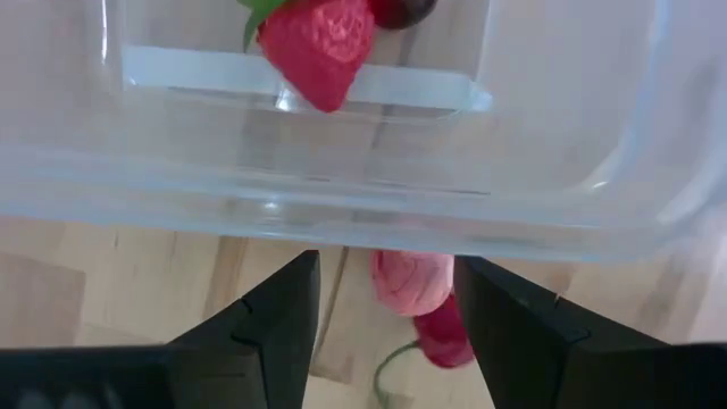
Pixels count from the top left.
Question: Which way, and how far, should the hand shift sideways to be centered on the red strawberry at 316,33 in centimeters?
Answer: 2.2 cm to the left

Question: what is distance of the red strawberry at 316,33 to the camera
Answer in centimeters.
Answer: 9.1 cm

